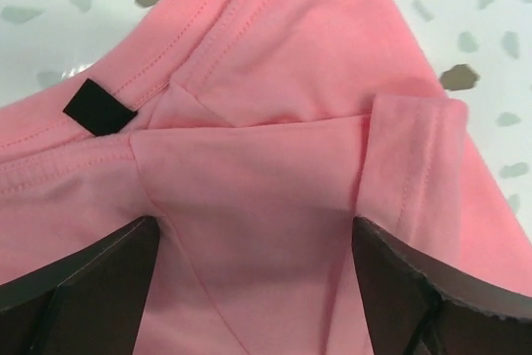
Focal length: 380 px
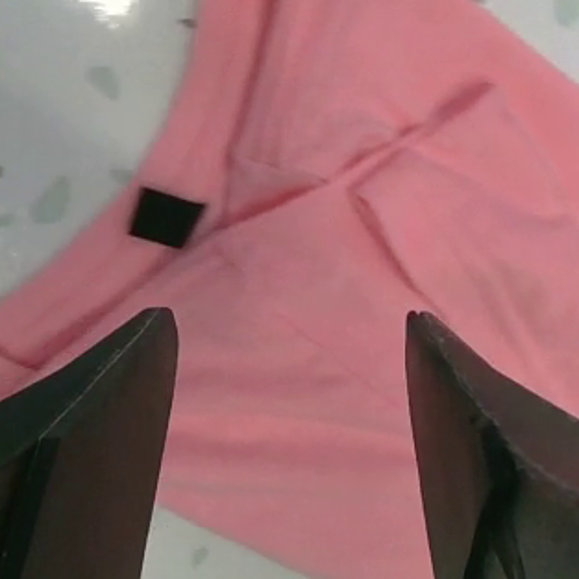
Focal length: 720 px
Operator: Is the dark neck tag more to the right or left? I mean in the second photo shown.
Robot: left
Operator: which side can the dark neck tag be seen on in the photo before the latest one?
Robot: left
